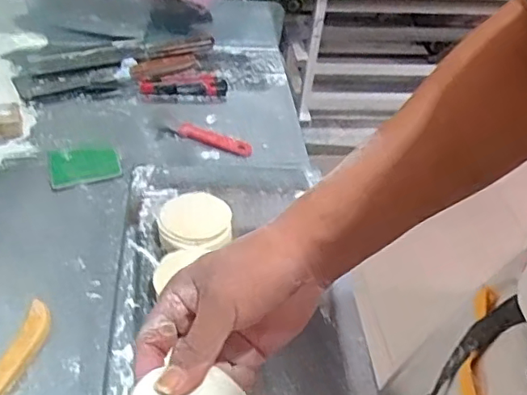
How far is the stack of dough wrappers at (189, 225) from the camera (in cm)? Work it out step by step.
Endpoints: (156, 221), (232, 221)
Actual size ≈ 9.3 cm
Size in pixels = 232 - 156 = 76 px
Focal length ≈ 560 px
Distance = focal length * actual size / size in pixels = 560 * 9.3 / 76 = 68.5 cm
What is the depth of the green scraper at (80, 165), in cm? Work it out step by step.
Endpoints: (48, 173), (119, 158)
Actual size ≈ 10.3 cm
Size in pixels = sqrt((119 - 48)^2 + (173 - 158)^2) = 73 px
Distance = focal length * actual size / size in pixels = 560 * 10.3 / 73 = 79.0 cm
